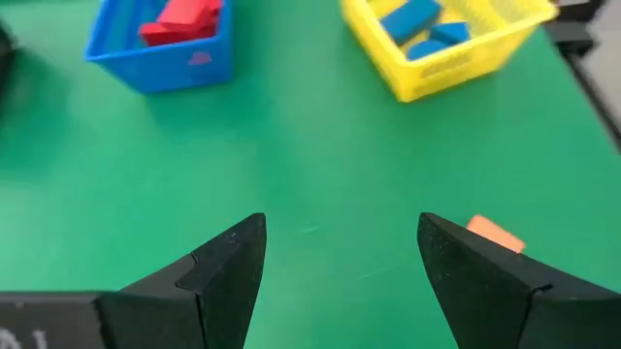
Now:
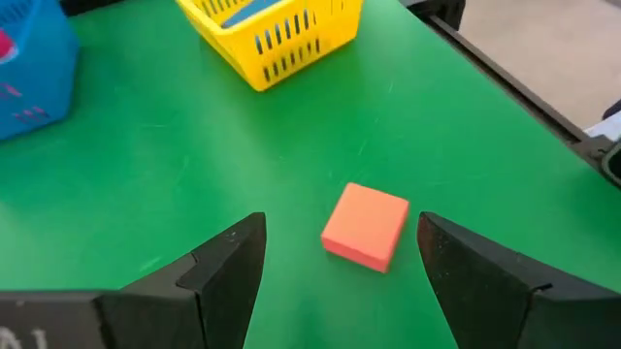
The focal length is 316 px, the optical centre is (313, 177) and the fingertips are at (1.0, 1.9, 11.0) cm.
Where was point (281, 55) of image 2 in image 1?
[435, 80]
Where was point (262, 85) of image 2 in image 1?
[408, 98]
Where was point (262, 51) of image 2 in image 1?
[422, 77]
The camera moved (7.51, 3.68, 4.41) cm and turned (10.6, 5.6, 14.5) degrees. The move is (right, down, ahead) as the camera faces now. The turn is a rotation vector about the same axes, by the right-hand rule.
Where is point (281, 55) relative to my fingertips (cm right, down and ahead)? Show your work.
In image 1: (435, 80)
Lens distortion: small
Without the rotation = (435, 80) rotated by (-10.6, -5.6, -14.5) degrees = (378, 121)
Parallax in x = 378 - 281 = 97 px
Pixels from centre = 378 - 313 = 65 px
Depth = (focal length · move right - pixels from centre · move ahead) / parallax = (316 · 7.51 - 65 · 4.41) / 97 = (2373.16 - 286.65) / 97 = 2086.51 / 97 = 21.5 cm
Right of the camera = (x - centre x) · depth / focal length = (281 - 313) · 21.5 / 316 = -2.2 cm
Down from the camera = (y - centre y) · depth / focal length = (55 - 177) · 21.5 / 316 = -8.3 cm
From the fingertips = (right, down, depth) - fingertips = (-2.2, -8.3, 21.5) - (1.0, 1.9, 11.0) = (-3.2, -10.2, 10.5) cm
Between the fingers? no
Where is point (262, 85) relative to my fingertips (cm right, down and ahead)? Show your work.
In image 1: (408, 98)
Lens distortion: small
Without the rotation = (408, 98) rotated by (-10.6, -5.6, -14.5) degrees = (359, 142)
Parallax in x = 359 - 262 = 97 px
Pixels from centre = 359 - 313 = 46 px
Depth = (focal length · move right - pixels from centre · move ahead) / parallax = (316 · 7.51 - 46 · 4.41) / 97 = (2373.16 - 202.86) / 97 = 2170.3 / 97 = 22.4 cm
Right of the camera = (x - centre x) · depth / focal length = (262 - 313) · 22.4 / 316 = -3.6 cm
Down from the camera = (y - centre y) · depth / focal length = (85 - 177) · 22.4 / 316 = -6.5 cm
From the fingertips = (right, down, depth) - fingertips = (-3.6, -6.5, 22.4) - (1.0, 1.9, 11.0) = (-4.6, -8.4, 11.4) cm
Between the fingers? no
